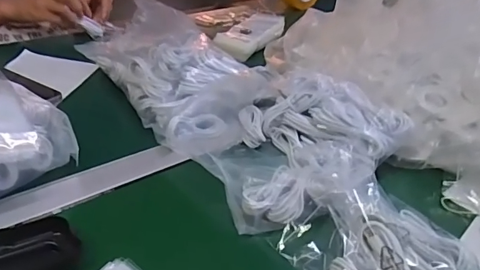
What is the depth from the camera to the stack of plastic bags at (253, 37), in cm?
84.3
